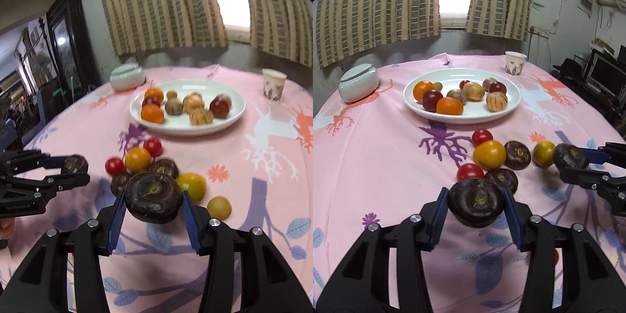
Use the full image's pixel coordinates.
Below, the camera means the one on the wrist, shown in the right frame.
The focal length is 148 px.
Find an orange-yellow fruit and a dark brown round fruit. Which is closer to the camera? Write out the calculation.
Orange-yellow fruit: pixel (490, 154), depth: about 17.8 cm
Dark brown round fruit: pixel (477, 204), depth: about 9.9 cm
Comparison: 9.9 < 17.8
Closer to the camera: dark brown round fruit
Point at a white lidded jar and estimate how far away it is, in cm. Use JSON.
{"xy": [358, 83], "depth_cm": 26.9}
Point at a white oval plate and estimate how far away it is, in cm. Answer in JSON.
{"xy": [476, 109], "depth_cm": 28.1}
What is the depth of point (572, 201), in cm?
17.1
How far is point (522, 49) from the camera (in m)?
0.959
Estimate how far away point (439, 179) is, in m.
0.182
